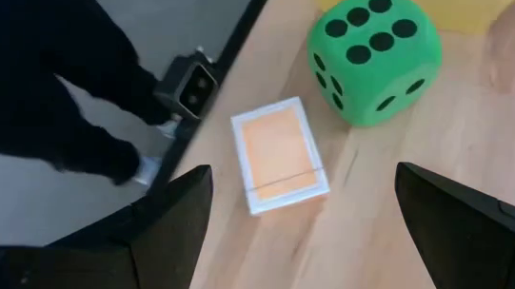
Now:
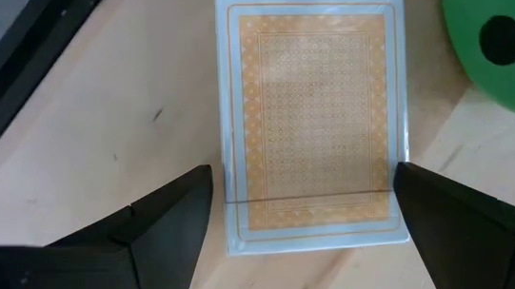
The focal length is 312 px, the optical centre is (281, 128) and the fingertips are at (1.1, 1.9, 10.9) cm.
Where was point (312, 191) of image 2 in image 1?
[281, 177]
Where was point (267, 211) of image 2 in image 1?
[265, 191]
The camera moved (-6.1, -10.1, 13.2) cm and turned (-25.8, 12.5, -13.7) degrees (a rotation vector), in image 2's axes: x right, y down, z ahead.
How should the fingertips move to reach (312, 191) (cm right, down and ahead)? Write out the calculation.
Match in image 1: (281, 177)
Lens distortion: small
Without the rotation = (281, 177) rotated by (25.8, -12.5, 13.7) degrees = (215, 23)
Shift in y = 23 - 191 = -168 px
Pixels from centre = 23 - 128 = -105 px
Depth = (focal length * move down - pixels from centre * move ahead) / shift = (312 * (-10.1) - (-105) * 13.2) / (-168) = (-3151.2 - (-1386)) / (-168) = -1765.2 / (-168) = 10.5 cm
Right of the camera = (x - centre x) * depth / focal length = (312 - 281) * 10.5 / 312 = 1.0 cm
Down from the camera = (y - centre y) * depth / focal length = (191 - 128) * 10.5 / 312 = 2.1 cm
Offset = (right, down, depth) - fingertips = (1.0, 2.1, 10.5) - (1.1, 1.9, 10.9) = (-0.1, 0.2, -0.4) cm
Is that point where the fingertips would close? yes
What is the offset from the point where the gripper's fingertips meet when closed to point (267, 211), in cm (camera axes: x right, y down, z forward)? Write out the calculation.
Match in image 1: (265, 191)
Lens distortion: small
Without the rotation = (265, 191) rotated by (25.8, -12.5, 13.7) degrees = (196, 34)
Shift in y = 34 - 211 = -177 px
Pixels from centre = 34 - 128 = -94 px
Depth = (focal length * move down - pixels from centre * move ahead) / shift = (312 * (-10.1) - (-94) * 13.2) / (-177) = (-3151.2 - (-1240.8)) / (-177) = -1910.4 / (-177) = 10.8 cm
Right of the camera = (x - centre x) * depth / focal length = (267 - 281) * 10.8 / 312 = -0.5 cm
Down from the camera = (y - centre y) * depth / focal length = (211 - 128) * 10.8 / 312 = 2.9 cm
Offset = (right, down, depth) - fingertips = (-0.5, 2.9, 10.8) - (1.1, 1.9, 10.9) = (-1.6, 1.0, -0.1) cm
Is that point where the fingertips would close? yes
